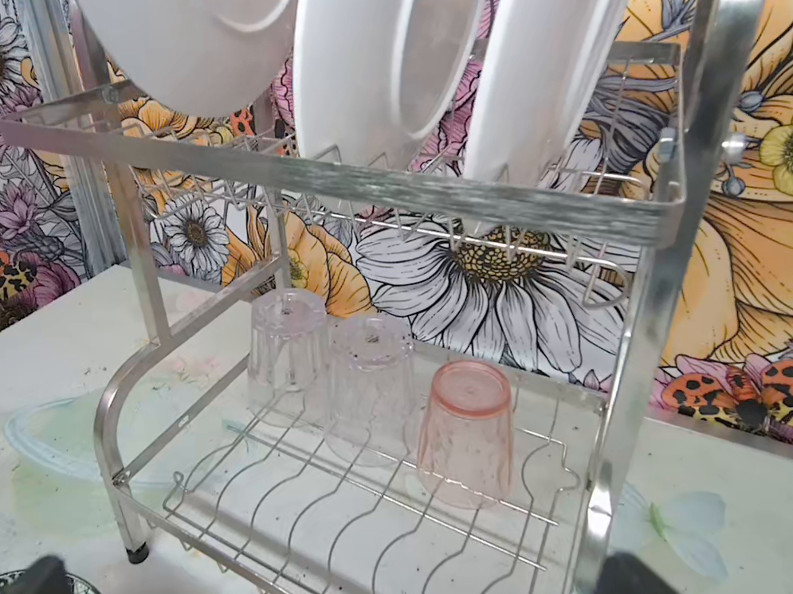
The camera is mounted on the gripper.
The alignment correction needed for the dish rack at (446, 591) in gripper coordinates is 0.087 m right and 0.284 m down.
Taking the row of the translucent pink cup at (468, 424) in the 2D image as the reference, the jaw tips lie below it.
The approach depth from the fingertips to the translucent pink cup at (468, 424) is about 0.220 m.
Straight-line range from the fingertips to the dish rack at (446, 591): 0.356 m.
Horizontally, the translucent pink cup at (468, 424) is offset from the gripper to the right.
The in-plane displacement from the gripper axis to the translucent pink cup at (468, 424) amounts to 0.095 m right and 0.158 m down.
